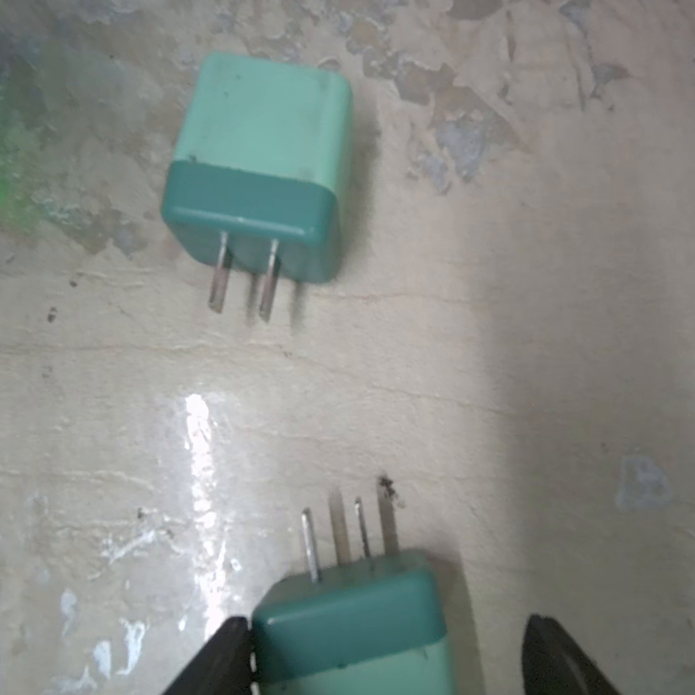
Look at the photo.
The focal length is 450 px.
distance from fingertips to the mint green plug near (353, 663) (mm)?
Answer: about 9 millimeters
